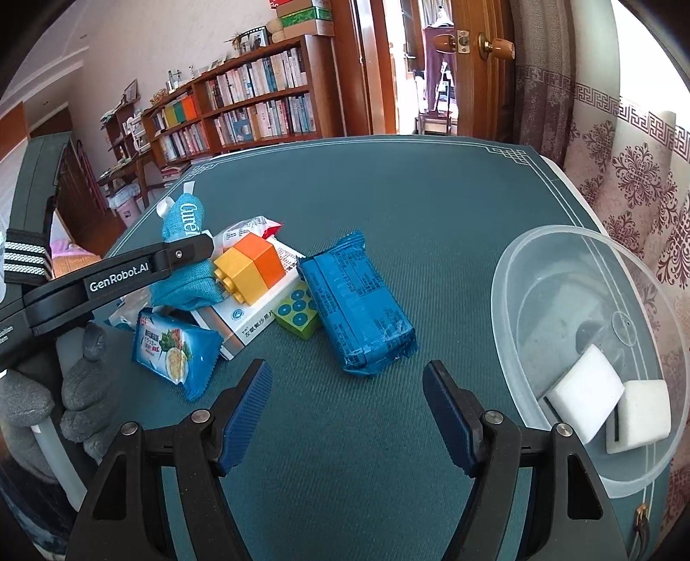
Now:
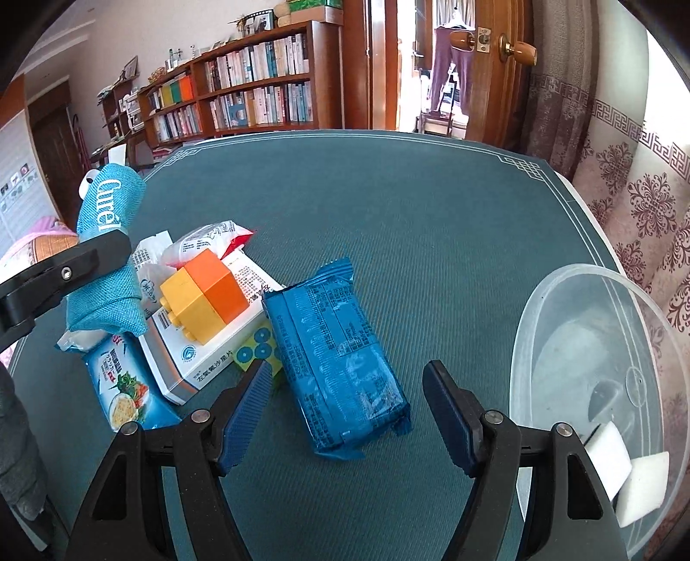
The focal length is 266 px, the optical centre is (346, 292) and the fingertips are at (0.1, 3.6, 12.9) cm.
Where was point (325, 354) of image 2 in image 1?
[348, 295]
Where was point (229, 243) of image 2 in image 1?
[263, 232]
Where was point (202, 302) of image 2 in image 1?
[251, 268]
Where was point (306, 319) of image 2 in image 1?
[333, 272]
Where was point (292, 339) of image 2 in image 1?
[323, 287]
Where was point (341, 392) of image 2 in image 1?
[362, 320]
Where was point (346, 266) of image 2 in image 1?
[359, 237]
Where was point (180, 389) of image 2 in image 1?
[230, 344]
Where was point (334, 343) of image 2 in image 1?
[354, 288]
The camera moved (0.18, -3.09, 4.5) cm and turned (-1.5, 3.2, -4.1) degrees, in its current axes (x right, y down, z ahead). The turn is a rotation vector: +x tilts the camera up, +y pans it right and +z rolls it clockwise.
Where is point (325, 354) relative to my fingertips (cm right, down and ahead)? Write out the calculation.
In image 1: (348, 295)
Lens distortion: small
Corrected for the turn = (348, 295) rotated by (1.5, -3.2, 4.1) degrees = (333, 288)
Disparity in y = 288 - 354 = -66 px
Pixels from centre = 288 - 292 = -4 px
Depth = (focal length * move down - pixels from centre * move ahead) / disparity = (266 * (-3.09) - (-4) * 4.5) / (-66) = (-821.94 - (-18)) / (-66) = -803.94 / (-66) = 12.2 cm
Right of the camera = (x - centre x) * depth / focal length = (325 - 346) * 12.2 / 266 = -1.0 cm
Down from the camera = (y - centre y) * depth / focal length = (354 - 292) * 12.2 / 266 = 2.8 cm
Offset = (right, down, depth) - fingertips = (-1.0, 2.8, 12.2) - (0.1, 3.6, 12.9) = (-1.1, -0.8, -0.7) cm
Between the fingers? yes
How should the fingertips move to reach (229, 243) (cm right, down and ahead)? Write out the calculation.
In image 1: (263, 232)
Lens distortion: small
Corrected for the turn = (263, 232) rotated by (1.5, -3.2, 4.1) degrees = (251, 217)
Disparity in y = 217 - 243 = -26 px
Pixels from centre = 217 - 292 = -75 px
Depth = (focal length * move down - pixels from centre * move ahead) / disparity = (266 * (-3.09) - (-75) * 4.5) / (-26) = (-821.94 - (-337.5)) / (-26) = -484.44 / (-26) = 18.6 cm
Right of the camera: about -8.8 cm
Down from the camera: about -3.7 cm
Offset = (right, down, depth) - fingertips = (-8.8, -3.7, 18.6) - (0.1, 3.6, 12.9) = (-8.9, -7.3, 5.7) cm
Between the fingers? no
